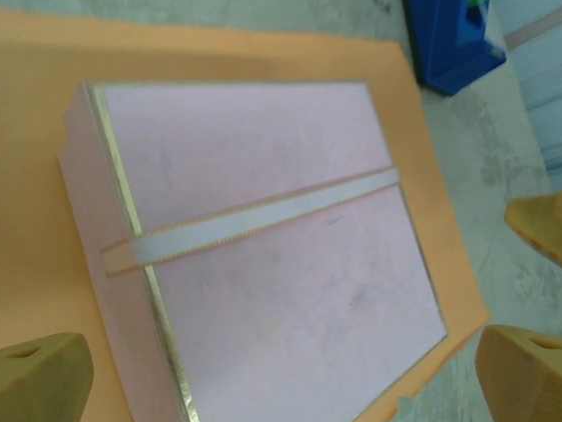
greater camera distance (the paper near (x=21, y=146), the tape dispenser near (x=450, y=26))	The tape dispenser
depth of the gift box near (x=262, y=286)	5.8 in
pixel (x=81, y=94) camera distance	5.0 in
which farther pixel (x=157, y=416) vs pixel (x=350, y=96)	Pixel (x=350, y=96)
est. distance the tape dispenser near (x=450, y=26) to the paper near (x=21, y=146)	14.7 in
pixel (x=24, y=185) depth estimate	6.4 in
